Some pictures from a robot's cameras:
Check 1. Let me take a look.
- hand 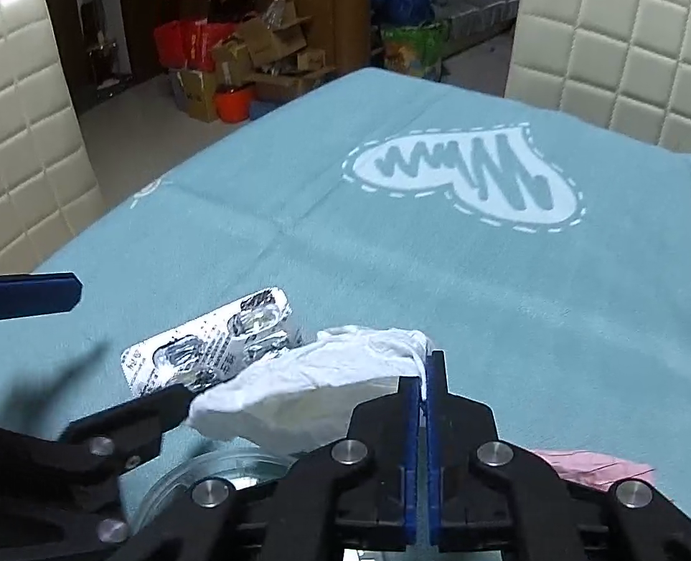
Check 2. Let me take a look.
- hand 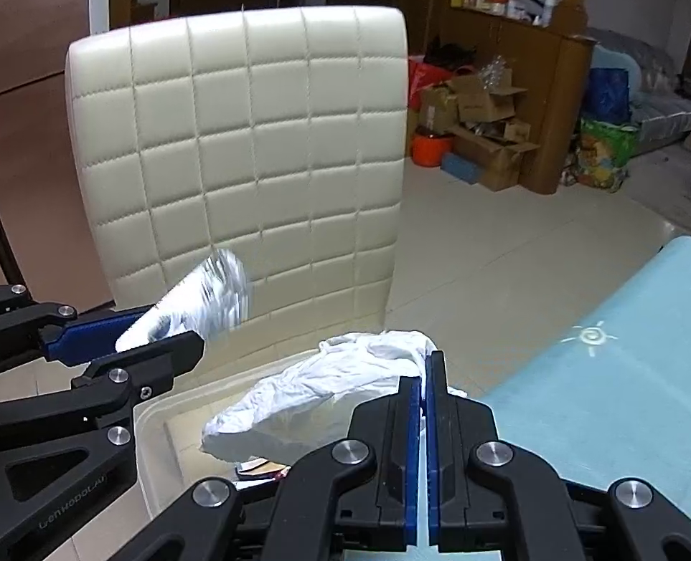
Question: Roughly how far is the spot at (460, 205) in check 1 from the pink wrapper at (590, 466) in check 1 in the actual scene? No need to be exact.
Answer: Approximately 180 mm

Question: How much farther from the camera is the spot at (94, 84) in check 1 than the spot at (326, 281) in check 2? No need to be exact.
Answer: 2460 mm

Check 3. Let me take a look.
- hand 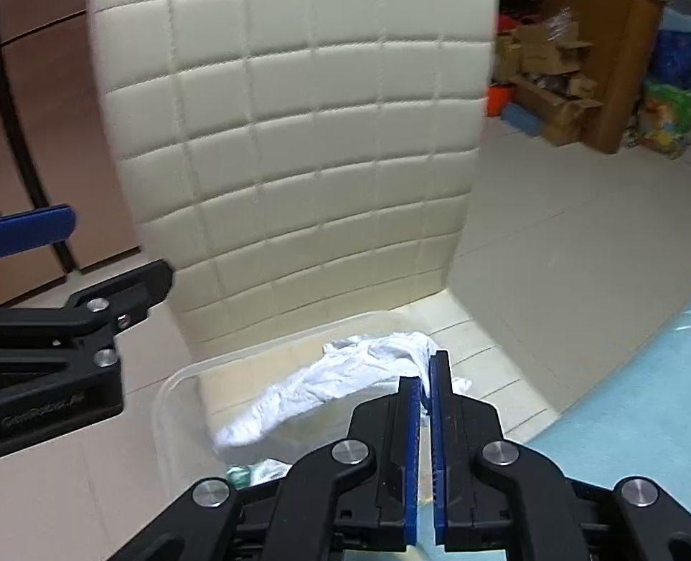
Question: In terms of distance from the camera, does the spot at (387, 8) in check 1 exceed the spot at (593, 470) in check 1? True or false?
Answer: True

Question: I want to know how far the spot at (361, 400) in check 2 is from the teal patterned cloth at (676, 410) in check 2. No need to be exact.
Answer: Approximately 287 mm

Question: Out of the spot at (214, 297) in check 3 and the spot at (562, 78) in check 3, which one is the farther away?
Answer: The spot at (562, 78) in check 3

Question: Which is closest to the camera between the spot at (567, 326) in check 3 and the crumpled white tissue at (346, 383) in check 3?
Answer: The crumpled white tissue at (346, 383) in check 3

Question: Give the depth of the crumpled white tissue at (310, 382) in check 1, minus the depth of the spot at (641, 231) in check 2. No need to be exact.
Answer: -1794 mm

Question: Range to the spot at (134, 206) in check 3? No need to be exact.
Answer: Approximately 373 mm

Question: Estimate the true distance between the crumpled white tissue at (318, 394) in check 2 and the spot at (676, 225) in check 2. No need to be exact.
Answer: Approximately 2672 mm

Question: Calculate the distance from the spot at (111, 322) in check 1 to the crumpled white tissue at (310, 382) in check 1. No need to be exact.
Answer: Approximately 153 mm

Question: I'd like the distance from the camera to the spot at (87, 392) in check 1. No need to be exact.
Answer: Approximately 182 mm

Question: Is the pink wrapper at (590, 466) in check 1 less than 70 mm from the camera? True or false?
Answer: False

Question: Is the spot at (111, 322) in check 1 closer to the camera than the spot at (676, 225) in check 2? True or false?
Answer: True

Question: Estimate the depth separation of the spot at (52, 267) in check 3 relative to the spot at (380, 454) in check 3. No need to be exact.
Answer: Approximately 1158 mm

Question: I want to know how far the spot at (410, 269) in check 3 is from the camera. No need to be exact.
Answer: Approximately 595 mm

